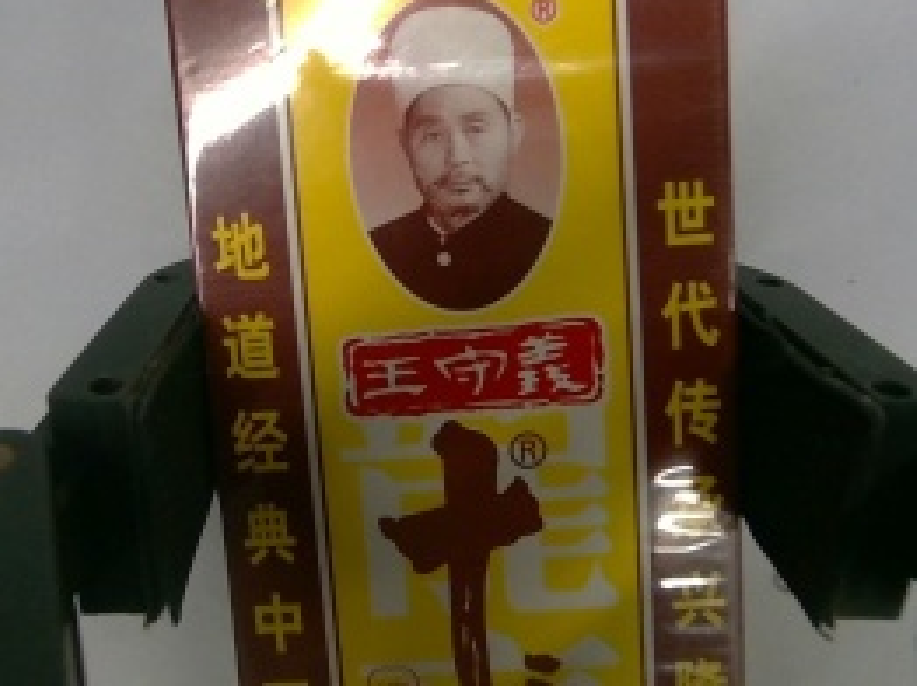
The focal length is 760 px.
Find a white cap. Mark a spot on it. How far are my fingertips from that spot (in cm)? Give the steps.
Where the fingertips would meet: at (443, 316), depth ≈ 11.4 cm
White cap: at (453, 40), depth ≈ 7.3 cm
Ahead = object depth − fingertip depth = 7.3 − 11.4 = -4.1 cm
Right of the fingertips ≈ -0.2 cm
Down from the fingertips ≈ -2.9 cm
Distance = √(ahead² + right² + down²) = √((-4.1)² + (-0.2)² + (-2.9)²) = 5.0 cm
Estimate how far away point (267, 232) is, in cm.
7.7
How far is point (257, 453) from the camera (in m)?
0.082
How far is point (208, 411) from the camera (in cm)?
8.2
